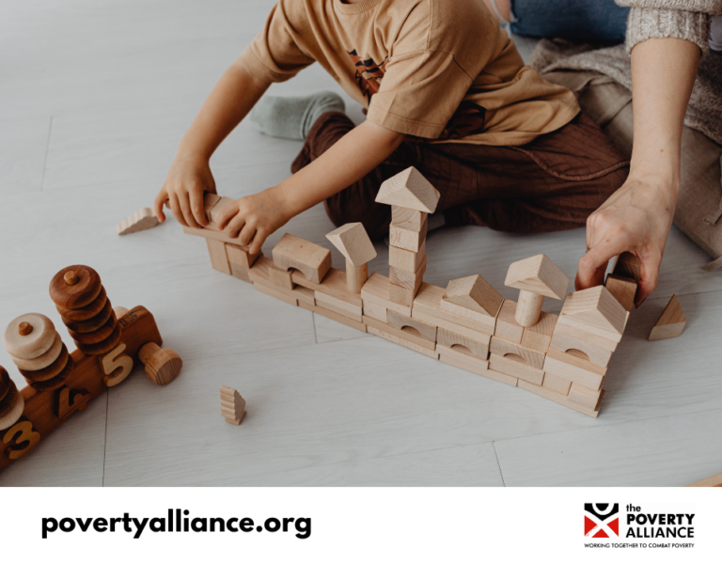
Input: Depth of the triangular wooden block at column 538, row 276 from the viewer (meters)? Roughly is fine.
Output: 0.82 meters.
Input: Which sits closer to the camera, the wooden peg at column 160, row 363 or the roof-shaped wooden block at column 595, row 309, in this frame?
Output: The roof-shaped wooden block.
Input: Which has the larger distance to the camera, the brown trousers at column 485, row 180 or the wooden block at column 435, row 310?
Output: The brown trousers.
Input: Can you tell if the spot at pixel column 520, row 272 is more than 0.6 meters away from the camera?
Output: Yes.
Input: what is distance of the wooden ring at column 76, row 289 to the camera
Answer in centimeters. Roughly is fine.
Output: 84 centimeters.
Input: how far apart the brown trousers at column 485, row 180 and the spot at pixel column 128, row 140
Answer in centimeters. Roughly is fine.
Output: 56 centimeters.
